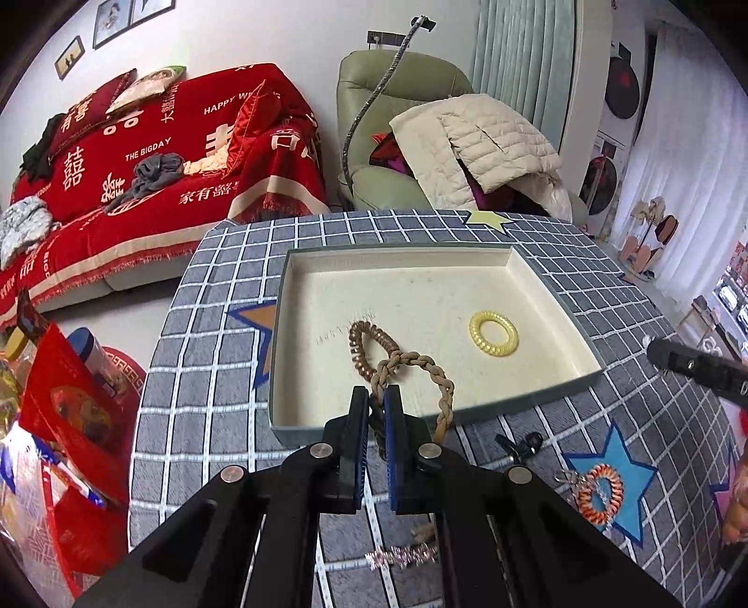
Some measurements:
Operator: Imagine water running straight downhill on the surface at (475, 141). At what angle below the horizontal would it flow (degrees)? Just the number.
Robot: 48
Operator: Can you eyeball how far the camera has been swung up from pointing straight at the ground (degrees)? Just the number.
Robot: 48
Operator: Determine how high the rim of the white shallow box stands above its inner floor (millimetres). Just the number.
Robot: 28
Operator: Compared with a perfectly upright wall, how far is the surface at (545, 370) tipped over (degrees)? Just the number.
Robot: 89
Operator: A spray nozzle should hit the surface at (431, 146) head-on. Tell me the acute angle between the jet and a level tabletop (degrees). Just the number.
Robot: 27
